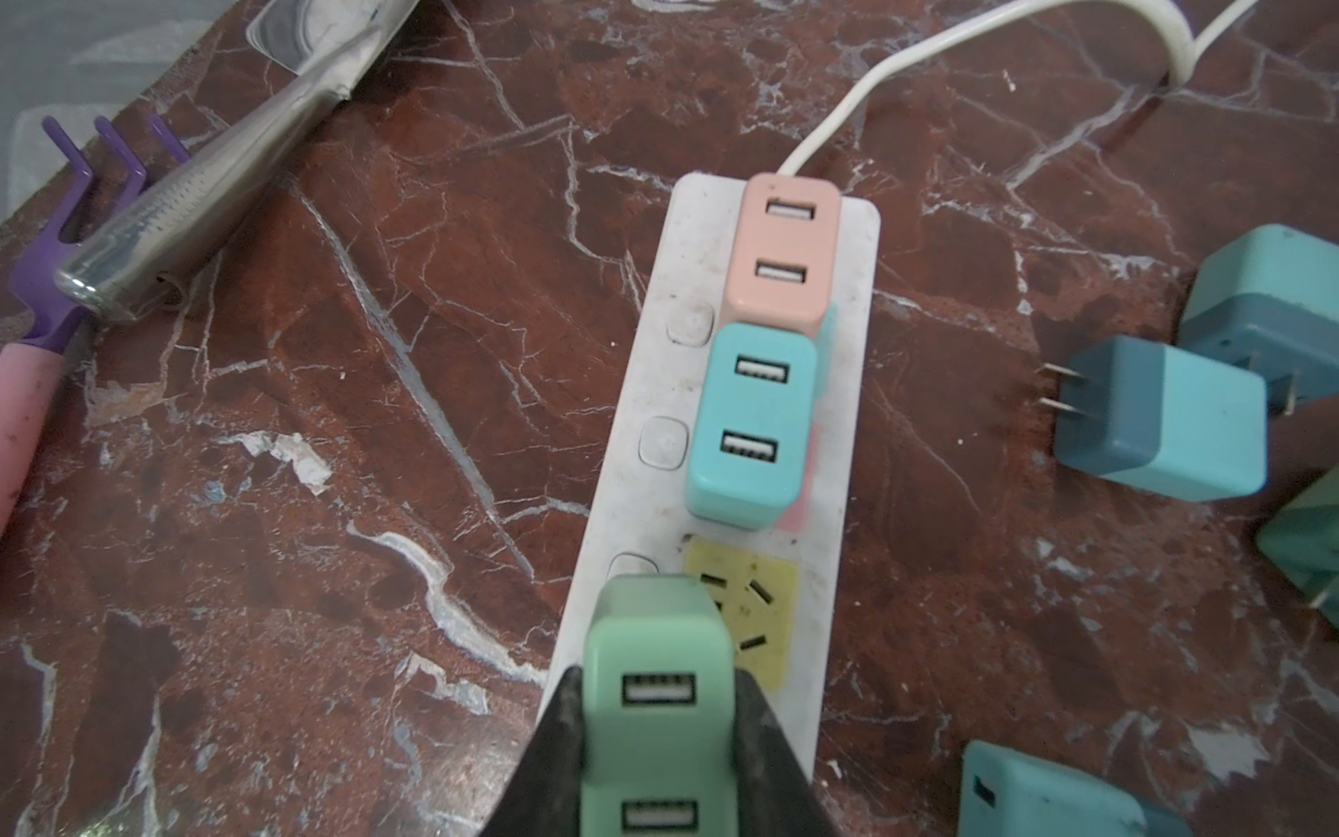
the pale pink plug at (786, 254) width, estimated: 2.6 cm.
direct distance the pale pink plug at (786, 254)–the green plug at (655, 695): 9.6 cm.
nearest pick (the bare yellow socket, the pale pink plug at (786, 254)): The pale pink plug.
nearer the camera, the teal plug at (749, 423) or the green plug at (655, 695): The green plug.
